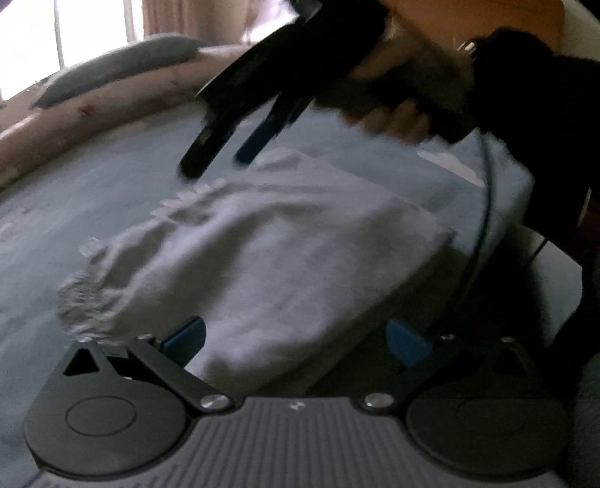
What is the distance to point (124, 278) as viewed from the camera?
192 millimetres

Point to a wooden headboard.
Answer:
(487, 22)

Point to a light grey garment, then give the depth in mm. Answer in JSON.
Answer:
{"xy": [284, 255], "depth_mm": 209}

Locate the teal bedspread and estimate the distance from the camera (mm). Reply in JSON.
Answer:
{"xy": [75, 210], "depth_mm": 330}

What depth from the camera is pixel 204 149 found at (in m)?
0.15

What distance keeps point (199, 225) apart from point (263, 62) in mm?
155

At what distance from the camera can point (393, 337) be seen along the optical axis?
0.12 metres

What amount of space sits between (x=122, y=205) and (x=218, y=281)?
24.5 cm

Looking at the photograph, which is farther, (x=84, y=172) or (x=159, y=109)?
(x=159, y=109)

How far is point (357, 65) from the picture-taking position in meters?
0.14

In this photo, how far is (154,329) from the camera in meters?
0.17

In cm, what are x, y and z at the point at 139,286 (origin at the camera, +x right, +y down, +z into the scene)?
(-11.9, 2.6, 18.4)

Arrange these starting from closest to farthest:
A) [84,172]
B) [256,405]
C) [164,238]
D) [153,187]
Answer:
1. [256,405]
2. [164,238]
3. [153,187]
4. [84,172]

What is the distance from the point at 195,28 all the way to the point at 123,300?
102.64 inches

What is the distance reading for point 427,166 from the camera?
36.6 cm

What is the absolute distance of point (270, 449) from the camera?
4.2 centimetres

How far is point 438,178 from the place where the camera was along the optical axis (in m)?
0.34

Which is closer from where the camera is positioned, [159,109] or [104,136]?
[104,136]

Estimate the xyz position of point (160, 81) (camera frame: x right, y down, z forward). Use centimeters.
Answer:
(-46.7, -58.1, 73.0)

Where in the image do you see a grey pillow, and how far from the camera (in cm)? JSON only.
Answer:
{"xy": [120, 71], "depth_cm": 66.3}

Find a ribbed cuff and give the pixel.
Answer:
(84, 300)

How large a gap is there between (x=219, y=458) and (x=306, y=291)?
151 millimetres
